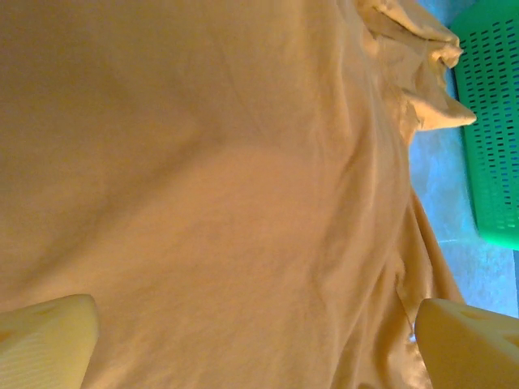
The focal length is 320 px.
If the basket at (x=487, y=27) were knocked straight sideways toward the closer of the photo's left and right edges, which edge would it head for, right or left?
right
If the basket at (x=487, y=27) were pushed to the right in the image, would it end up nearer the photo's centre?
no
